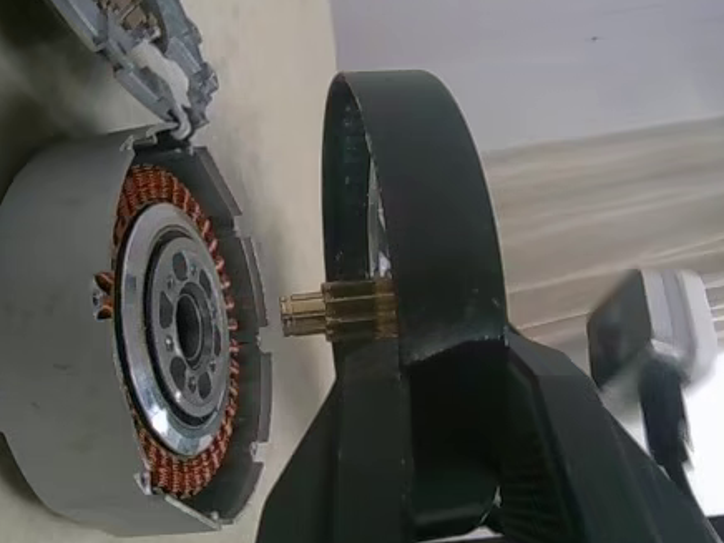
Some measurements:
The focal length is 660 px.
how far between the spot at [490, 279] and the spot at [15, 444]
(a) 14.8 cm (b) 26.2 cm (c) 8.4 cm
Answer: c
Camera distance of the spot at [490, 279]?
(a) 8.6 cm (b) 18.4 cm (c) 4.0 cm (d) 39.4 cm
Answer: a
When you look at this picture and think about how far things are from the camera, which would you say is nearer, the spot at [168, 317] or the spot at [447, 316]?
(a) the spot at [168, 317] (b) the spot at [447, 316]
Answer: b
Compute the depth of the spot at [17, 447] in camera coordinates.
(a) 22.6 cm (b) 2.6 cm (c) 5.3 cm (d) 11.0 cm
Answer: d
